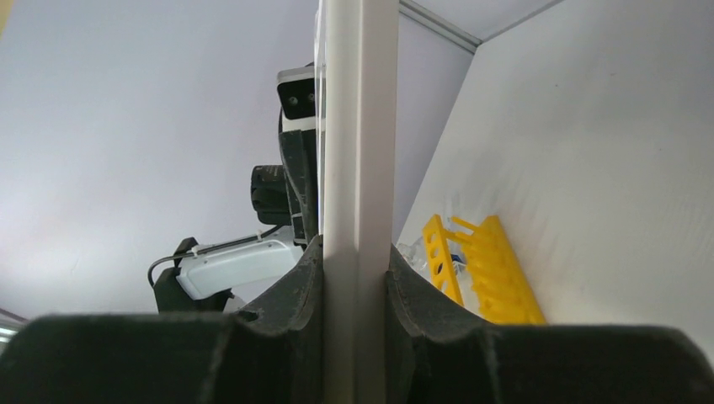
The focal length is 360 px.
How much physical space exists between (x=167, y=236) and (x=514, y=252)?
74.7cm

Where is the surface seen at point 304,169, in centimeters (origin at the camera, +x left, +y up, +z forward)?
(4.8, 2.8, 31.0)

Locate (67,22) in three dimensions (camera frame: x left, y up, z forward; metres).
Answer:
(0.608, 0.374, 0.747)

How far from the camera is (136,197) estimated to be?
0.818 m

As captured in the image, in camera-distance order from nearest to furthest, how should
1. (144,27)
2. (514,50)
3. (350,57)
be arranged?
(350,57)
(514,50)
(144,27)

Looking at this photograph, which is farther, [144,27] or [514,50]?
[144,27]

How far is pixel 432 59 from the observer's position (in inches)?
36.46

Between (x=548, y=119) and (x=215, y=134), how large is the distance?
0.684m

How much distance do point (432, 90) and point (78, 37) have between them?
2.627 ft

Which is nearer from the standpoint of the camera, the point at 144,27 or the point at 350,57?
the point at 350,57

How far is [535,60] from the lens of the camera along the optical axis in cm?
63.7

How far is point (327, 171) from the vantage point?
0.109 metres

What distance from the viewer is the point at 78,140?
0.778 metres

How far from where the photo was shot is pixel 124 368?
31mm

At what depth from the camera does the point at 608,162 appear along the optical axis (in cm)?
41.4

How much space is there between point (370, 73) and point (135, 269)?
920 mm

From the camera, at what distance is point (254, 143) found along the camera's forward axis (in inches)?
33.77
